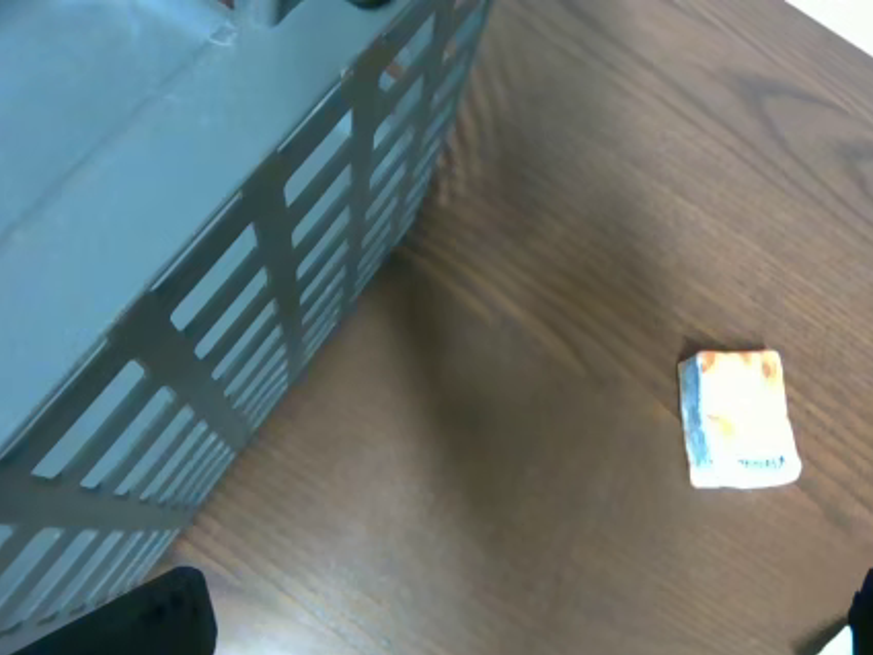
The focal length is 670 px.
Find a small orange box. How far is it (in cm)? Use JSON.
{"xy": [740, 417], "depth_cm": 36.7}
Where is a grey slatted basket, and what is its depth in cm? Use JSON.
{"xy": [173, 309], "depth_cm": 13.3}
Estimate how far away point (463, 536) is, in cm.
34.3
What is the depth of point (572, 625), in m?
0.343
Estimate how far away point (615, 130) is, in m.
0.434
